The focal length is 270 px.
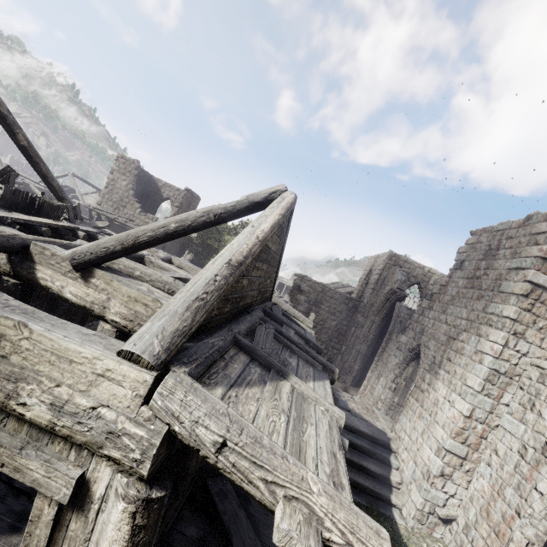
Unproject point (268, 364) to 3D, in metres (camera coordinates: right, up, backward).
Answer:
(-0.08, -1.52, -4.57)

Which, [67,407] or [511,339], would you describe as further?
[511,339]

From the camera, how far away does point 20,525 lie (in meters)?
2.87

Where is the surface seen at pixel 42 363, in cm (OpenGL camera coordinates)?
(-216, -84, -256)

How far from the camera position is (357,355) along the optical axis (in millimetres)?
19688

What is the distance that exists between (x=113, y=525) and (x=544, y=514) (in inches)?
377

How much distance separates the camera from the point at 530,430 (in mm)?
7602

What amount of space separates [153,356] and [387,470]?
36.8 feet

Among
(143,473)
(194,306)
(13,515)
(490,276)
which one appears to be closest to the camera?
(143,473)

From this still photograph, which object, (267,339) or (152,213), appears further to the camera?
(152,213)

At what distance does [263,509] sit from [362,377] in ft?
59.4

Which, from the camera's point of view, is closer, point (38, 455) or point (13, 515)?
point (38, 455)

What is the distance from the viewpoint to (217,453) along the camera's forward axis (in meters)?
2.33

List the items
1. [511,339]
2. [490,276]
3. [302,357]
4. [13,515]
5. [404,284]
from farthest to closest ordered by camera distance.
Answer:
[404,284], [490,276], [511,339], [302,357], [13,515]

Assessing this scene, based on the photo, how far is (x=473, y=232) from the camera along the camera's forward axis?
12.3 meters

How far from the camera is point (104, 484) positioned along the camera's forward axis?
95.5 inches

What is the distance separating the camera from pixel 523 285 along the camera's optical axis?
8.43 m

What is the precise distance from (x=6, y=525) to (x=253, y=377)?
2.93 meters

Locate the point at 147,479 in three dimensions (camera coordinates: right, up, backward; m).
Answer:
(-1.07, -1.75, -2.32)

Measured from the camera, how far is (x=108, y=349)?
2652 mm

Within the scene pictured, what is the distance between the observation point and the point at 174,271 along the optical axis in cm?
917

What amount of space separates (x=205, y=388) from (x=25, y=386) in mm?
1599

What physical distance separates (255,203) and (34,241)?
179 inches
